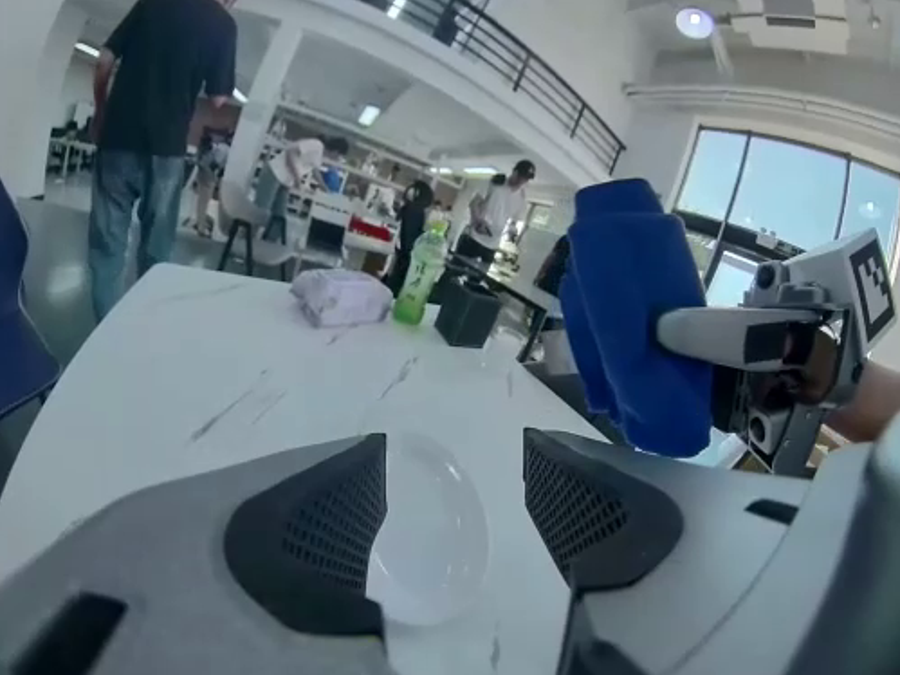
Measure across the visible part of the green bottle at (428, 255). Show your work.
True size ≈ 20.9 cm
Opposite edges: (407, 321), (440, 220)
Size in the image = sqrt((440 - 407)^2 + (321 - 220)^2) = 106 px
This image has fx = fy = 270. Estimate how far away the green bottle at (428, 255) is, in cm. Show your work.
Depth = focal length * true size / size in the image = 270 * 20.9 / 106 = 53.2 cm
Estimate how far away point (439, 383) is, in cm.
40.1
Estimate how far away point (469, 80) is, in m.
2.62
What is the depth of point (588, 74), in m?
3.56
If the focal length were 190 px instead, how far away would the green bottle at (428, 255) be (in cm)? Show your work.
Depth = focal length * true size / size in the image = 190 * 20.9 / 106 = 37.5 cm
